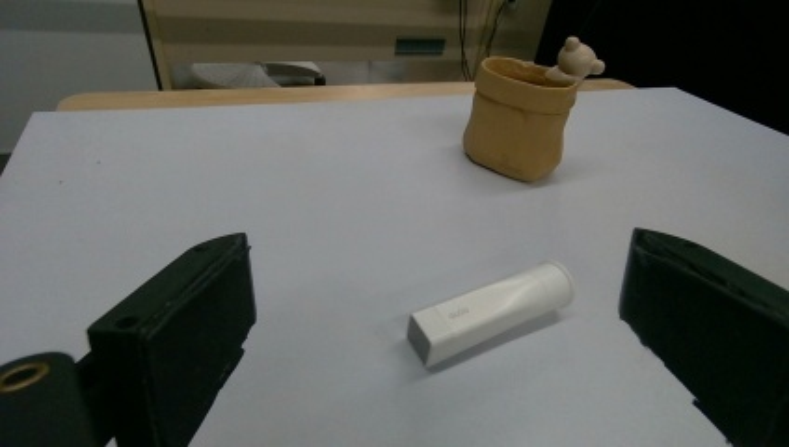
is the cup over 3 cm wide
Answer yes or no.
Yes.
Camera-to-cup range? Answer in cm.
30.2 cm.
